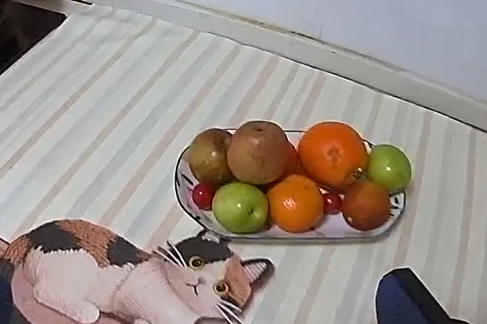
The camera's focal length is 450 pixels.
To decrease the gap between the green apple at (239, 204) and the printed cat by moving only the green apple, do I sweep it left or right in the image? -> Left
In which direction, left or right, would the printed cat travel across the frame if it were taken away from the middle? -> Left
